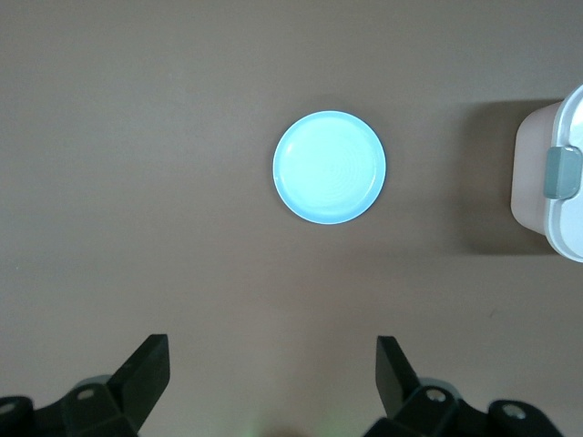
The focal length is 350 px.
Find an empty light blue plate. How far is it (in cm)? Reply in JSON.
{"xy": [329, 167], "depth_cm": 59.4}
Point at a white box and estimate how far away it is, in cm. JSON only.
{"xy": [558, 181], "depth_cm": 43.6}
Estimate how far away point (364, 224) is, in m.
0.615
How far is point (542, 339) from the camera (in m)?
0.635
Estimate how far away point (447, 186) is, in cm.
59.7
